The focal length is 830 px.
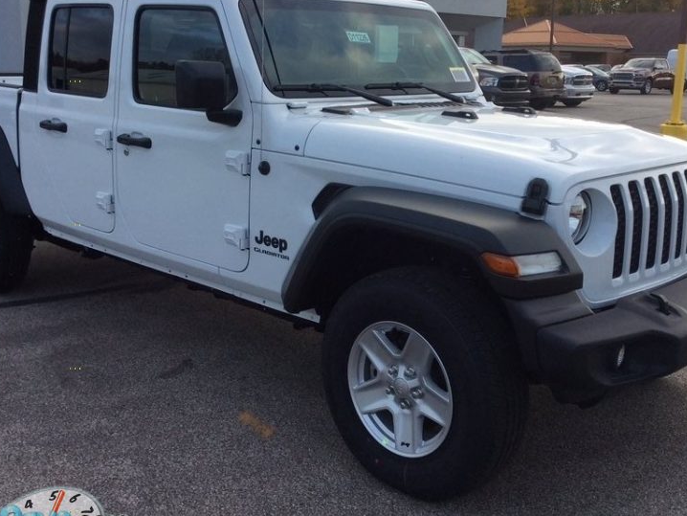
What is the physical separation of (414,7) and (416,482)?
2.81 m

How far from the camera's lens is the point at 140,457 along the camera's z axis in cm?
357

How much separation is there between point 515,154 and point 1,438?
8.37 ft

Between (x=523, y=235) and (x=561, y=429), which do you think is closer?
(x=523, y=235)

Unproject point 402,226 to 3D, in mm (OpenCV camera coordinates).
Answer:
(218, -117, 3054)

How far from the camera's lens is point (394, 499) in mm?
3271

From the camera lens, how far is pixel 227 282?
13.1 feet

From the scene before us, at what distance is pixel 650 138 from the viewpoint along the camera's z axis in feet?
12.6

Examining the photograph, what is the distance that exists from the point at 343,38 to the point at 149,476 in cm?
230

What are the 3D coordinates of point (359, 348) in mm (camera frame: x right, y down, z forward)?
(63, 366, 3341)

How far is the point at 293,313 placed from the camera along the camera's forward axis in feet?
11.9

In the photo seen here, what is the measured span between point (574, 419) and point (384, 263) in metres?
1.28

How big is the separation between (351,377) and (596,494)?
3.58ft

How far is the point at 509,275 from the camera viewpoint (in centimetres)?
281

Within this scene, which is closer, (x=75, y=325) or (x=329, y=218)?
(x=329, y=218)

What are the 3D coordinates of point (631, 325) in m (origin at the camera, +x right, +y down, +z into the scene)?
(1.03, 0.24, 2.96)

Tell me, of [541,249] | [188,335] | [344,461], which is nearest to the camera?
[541,249]

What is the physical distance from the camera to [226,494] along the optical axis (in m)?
3.29

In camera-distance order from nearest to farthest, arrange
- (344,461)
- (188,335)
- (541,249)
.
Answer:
1. (541,249)
2. (344,461)
3. (188,335)

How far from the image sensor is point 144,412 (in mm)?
4005

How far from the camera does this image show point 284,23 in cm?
399

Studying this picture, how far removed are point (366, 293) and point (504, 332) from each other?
555 millimetres

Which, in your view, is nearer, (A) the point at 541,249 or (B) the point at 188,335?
(A) the point at 541,249
